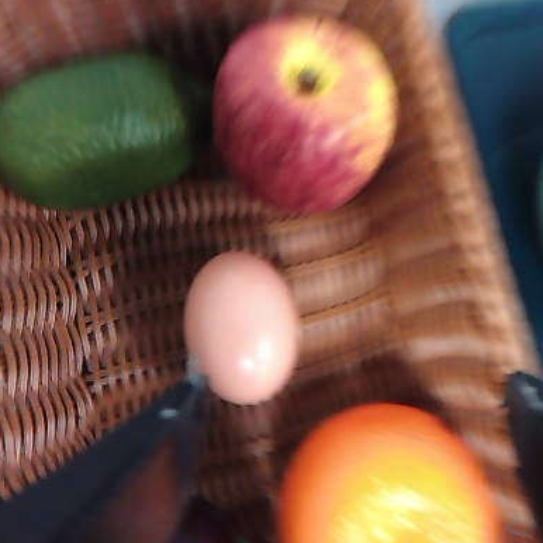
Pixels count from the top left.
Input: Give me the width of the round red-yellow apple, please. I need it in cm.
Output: Side to side, the width of the round red-yellow apple is about 6.6 cm.
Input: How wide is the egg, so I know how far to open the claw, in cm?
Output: The width of the egg is 4.3 cm.
